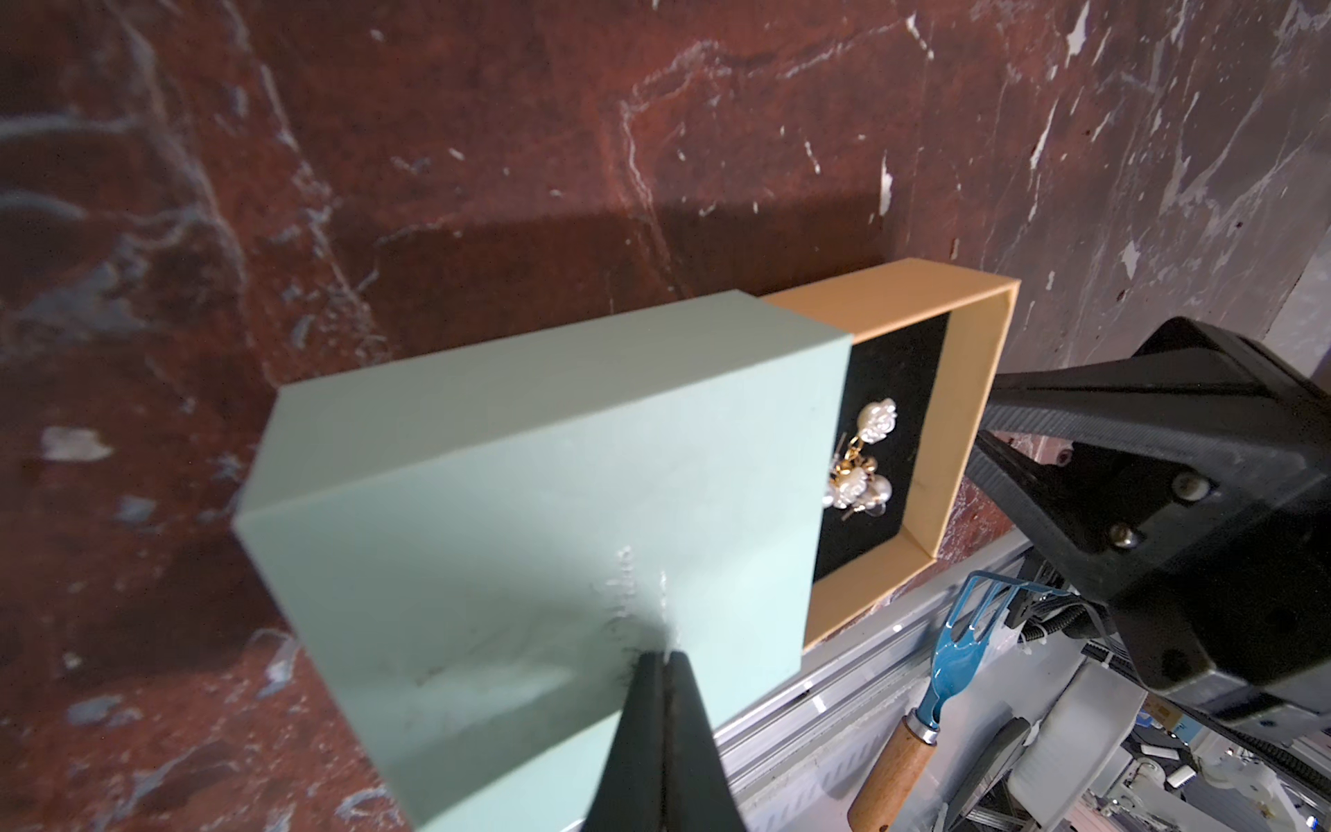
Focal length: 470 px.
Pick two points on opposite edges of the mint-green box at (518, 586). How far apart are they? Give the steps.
True size ≈ 9.1 cm
Edge pixels: (297, 633), (819, 523)
Apparent size = √((819 − 297)² + (633 − 523)²) = 533 px
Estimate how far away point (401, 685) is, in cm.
6.5
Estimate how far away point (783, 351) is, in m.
0.080
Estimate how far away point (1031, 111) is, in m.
0.142
